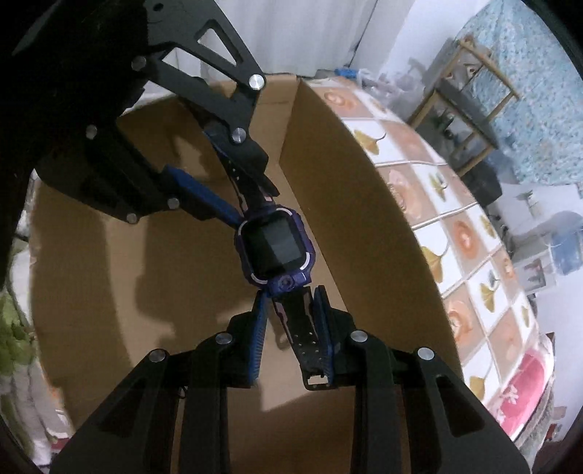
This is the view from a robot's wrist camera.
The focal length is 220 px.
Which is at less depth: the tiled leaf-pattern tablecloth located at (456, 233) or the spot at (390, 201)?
the spot at (390, 201)
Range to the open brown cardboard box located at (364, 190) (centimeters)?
14.1 centimeters
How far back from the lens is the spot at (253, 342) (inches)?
3.1 inches
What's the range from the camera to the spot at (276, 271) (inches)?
4.4 inches
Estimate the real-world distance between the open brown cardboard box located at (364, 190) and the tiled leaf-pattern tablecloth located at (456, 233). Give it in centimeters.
26.0 centimeters
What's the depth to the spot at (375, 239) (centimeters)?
14.4 centimeters
